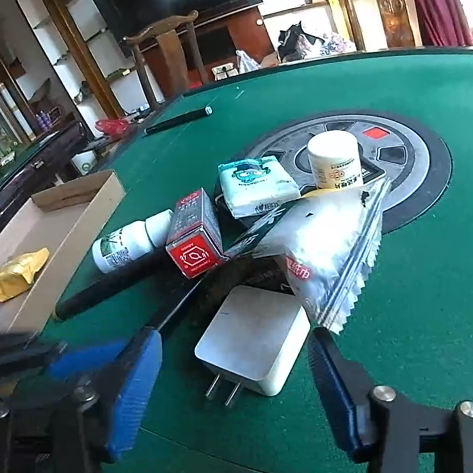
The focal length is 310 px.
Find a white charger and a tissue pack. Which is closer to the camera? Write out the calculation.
White charger: at (255, 346), depth ≈ 14.6 cm
Tissue pack: at (255, 181), depth ≈ 23.7 cm
Depths: 14.6 < 23.7
Closer: white charger
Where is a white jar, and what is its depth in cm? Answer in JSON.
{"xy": [333, 160], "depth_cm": 17.8}
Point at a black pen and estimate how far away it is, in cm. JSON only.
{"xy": [176, 120], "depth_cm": 53.2}
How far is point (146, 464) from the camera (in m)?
0.14
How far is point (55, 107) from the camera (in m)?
2.80
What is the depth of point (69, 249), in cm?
29.2
